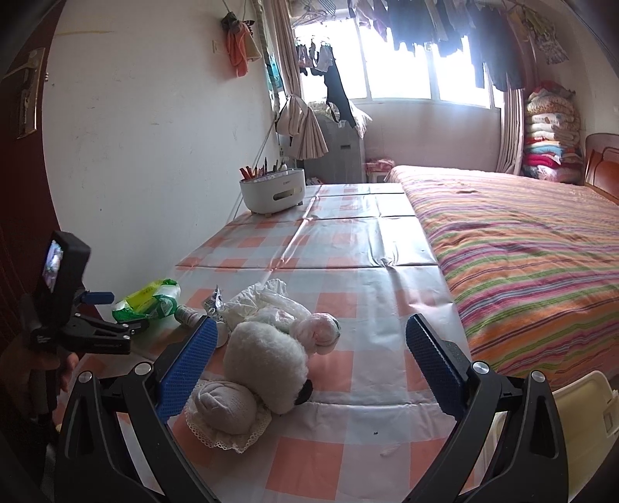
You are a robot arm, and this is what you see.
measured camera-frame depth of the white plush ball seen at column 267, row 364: 184 mm
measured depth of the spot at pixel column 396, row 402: 183 mm
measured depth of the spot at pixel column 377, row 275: 379 mm
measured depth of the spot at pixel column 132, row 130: 502 mm
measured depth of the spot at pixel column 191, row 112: 748 mm
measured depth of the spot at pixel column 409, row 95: 2054 mm
